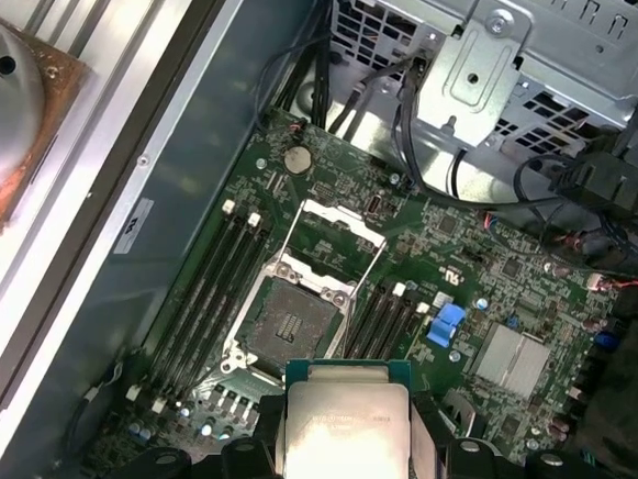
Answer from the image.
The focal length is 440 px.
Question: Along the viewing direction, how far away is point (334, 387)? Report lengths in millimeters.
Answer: 149

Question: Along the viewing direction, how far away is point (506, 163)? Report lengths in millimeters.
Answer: 347

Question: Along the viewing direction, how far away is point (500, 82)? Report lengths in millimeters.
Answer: 251

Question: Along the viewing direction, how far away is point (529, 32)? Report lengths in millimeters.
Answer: 252

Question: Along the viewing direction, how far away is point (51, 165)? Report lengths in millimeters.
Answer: 345

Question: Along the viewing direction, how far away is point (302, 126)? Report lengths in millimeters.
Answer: 324

